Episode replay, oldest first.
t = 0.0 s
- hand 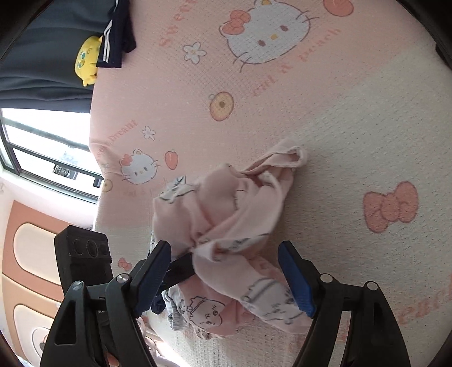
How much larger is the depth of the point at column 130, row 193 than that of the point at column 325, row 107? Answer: 405 mm
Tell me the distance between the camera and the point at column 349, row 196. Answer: 134 mm
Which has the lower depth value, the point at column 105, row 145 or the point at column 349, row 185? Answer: the point at column 349, row 185
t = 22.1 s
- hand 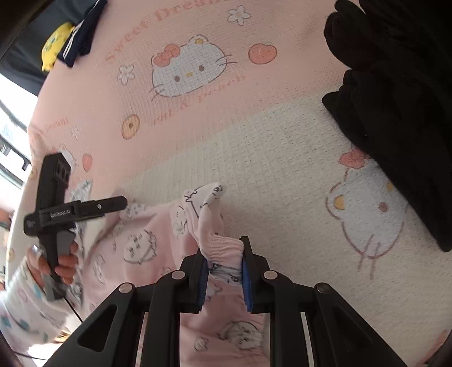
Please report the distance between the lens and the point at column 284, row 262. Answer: 151 mm
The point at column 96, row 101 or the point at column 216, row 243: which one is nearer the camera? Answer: the point at column 216, row 243
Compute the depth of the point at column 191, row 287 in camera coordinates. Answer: 71 mm
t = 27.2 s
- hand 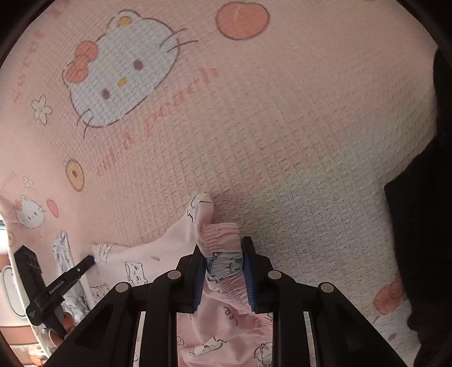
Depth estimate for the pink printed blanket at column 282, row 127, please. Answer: 124 mm
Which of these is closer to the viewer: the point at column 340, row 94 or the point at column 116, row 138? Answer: the point at column 340, row 94
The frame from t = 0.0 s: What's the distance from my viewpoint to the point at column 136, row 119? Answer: 406 mm
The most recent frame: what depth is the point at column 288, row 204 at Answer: 120 mm
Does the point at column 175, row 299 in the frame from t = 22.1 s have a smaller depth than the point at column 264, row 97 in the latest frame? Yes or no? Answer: yes
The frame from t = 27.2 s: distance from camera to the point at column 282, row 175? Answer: 123 mm
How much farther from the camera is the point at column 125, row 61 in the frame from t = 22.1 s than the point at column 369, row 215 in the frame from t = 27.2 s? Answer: 195 mm
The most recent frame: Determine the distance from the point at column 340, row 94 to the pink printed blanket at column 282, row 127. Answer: 63 mm
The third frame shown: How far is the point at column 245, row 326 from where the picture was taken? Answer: 124 mm
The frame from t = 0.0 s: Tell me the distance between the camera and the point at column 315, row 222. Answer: 156 mm
